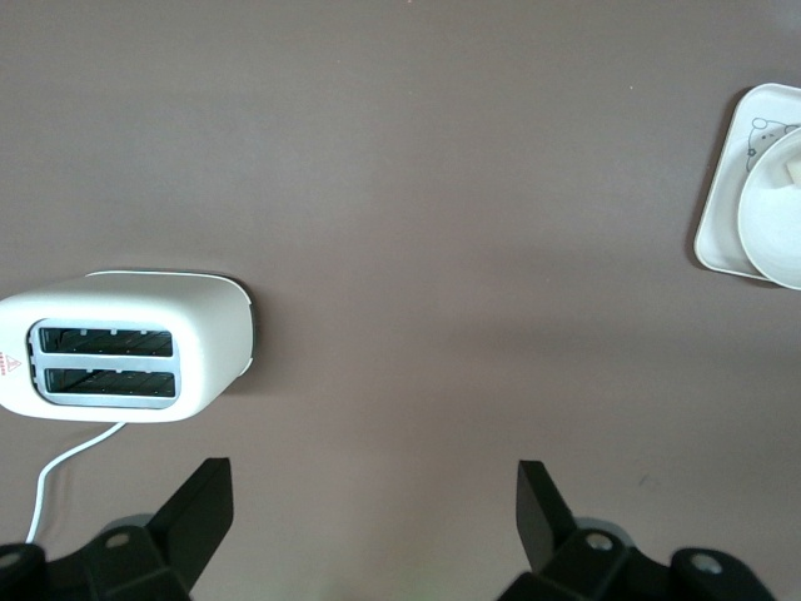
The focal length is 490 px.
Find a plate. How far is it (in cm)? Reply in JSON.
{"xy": [769, 215], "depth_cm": 59.2}
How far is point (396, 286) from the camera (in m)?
0.613
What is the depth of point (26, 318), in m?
0.445
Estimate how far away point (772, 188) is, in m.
0.586
